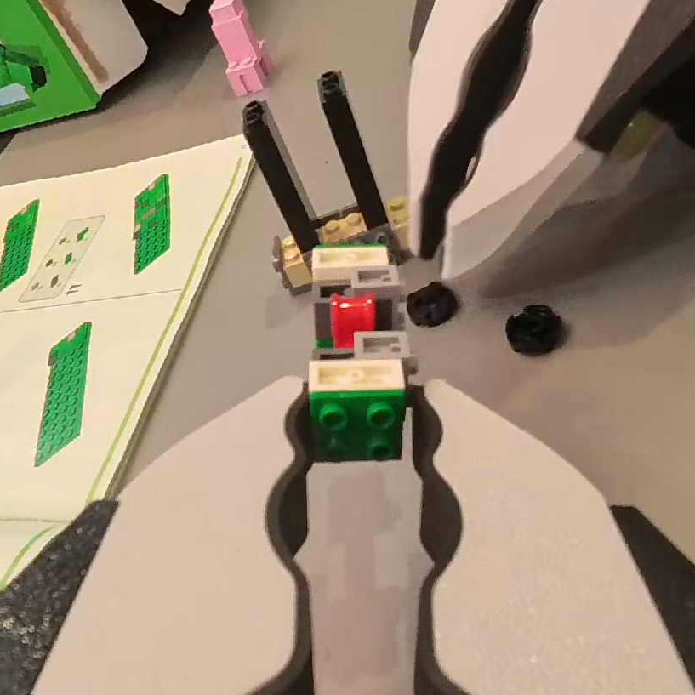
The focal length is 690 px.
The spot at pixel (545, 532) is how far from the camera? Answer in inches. 3.4 inches
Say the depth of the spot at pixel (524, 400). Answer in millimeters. 190 millimeters
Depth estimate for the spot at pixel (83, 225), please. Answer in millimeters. 340 millimeters
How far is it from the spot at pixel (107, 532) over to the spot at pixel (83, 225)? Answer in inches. 11.1 inches
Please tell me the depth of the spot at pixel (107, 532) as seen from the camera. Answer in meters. 0.087 meters
